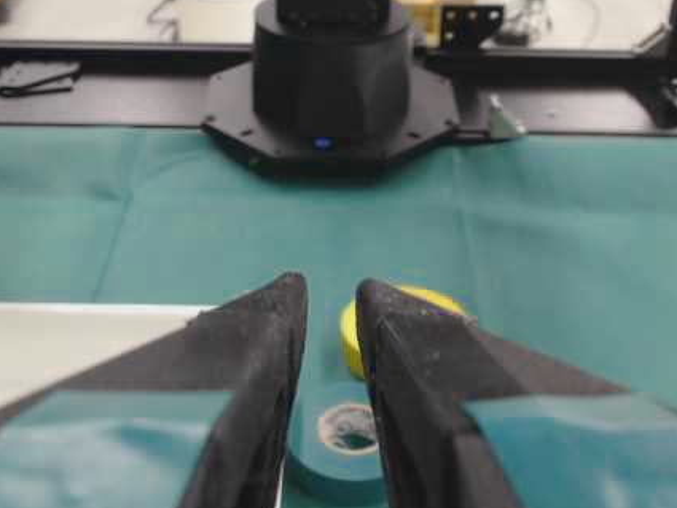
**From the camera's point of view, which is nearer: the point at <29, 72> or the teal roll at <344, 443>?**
The nearer one is the teal roll at <344, 443>.

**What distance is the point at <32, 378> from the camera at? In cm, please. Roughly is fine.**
About 55cm from the camera.

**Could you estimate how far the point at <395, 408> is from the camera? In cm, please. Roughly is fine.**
I'd say 10cm.

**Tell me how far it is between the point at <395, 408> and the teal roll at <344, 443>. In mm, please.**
415mm

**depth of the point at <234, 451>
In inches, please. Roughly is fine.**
I'd estimate 3in.

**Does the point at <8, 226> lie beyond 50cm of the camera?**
Yes.

